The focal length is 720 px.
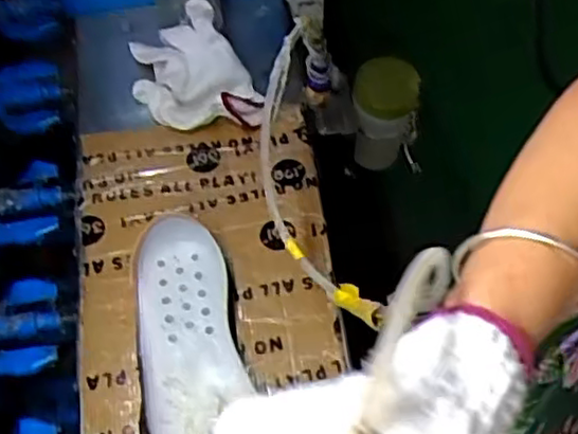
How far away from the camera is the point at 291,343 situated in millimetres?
624

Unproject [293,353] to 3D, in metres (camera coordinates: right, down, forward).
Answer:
(0.004, 0.119, 0.619)

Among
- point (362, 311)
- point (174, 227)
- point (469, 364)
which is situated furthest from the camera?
point (174, 227)

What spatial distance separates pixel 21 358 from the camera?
2.114 ft

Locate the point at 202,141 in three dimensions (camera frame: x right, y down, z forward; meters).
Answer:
(-0.086, -0.075, 0.724)

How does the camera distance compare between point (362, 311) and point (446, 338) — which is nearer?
point (446, 338)

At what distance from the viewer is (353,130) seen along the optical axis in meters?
0.842

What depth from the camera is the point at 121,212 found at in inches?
26.80

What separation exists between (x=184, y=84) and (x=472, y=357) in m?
0.537

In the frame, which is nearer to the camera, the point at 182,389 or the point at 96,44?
the point at 182,389

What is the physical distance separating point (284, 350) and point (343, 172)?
32.4 centimetres

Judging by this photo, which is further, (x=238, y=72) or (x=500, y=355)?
(x=238, y=72)

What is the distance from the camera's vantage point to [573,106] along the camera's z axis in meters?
0.336

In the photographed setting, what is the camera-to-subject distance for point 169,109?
2.380ft

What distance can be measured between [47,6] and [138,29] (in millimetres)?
133

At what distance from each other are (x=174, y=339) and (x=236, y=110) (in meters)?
0.235

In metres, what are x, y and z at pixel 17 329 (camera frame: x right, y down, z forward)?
(-0.246, 0.103, 0.650)

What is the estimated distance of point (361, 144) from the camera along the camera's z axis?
85.5 centimetres

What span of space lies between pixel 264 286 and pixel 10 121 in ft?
1.086

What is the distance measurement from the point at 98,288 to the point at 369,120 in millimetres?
364

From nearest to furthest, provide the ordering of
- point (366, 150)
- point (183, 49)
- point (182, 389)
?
1. point (182, 389)
2. point (183, 49)
3. point (366, 150)

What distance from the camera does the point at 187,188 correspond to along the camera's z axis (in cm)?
70.1

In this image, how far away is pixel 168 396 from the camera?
1.892ft
